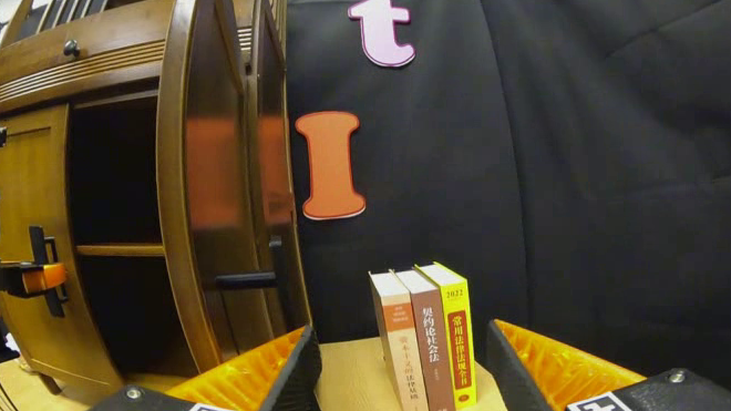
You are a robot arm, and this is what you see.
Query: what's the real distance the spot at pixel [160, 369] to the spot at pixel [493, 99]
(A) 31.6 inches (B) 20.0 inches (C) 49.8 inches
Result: (C)
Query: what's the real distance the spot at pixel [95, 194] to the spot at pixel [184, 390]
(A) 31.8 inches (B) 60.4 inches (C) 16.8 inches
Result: (A)
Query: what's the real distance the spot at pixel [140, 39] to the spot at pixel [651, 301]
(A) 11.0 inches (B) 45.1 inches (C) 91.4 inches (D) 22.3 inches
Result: (B)
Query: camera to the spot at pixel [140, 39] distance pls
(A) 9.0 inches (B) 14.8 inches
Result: (B)
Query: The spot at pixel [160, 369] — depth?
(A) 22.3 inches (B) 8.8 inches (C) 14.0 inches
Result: (A)
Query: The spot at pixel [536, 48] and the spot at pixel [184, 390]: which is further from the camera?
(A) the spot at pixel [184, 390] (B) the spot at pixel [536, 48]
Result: (B)
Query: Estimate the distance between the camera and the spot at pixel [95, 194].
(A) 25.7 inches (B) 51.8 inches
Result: (A)
